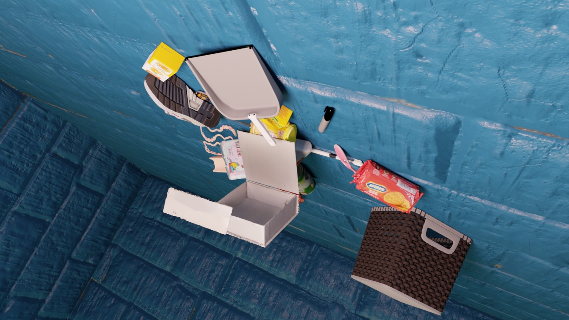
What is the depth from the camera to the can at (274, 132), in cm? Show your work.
Edge pixels: (250, 124), (297, 133)
True span across the view ~ 11.7 cm
Apparent span = sqrt((297 - 250)**2 + (133 - 124)**2) = 48 px
Focal length ~ 410 px
Depth = focal length * true span / apparent span = 410 * 11.7 / 48 = 99.9 cm
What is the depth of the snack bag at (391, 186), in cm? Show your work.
Edge pixels: (357, 170), (416, 203)
True span across the view ~ 16.7 cm
Apparent span = sqrt((416 - 357)**2 + (203 - 170)**2) = 68 px
Depth = focal length * true span / apparent span = 410 * 16.7 / 68 = 100.7 cm
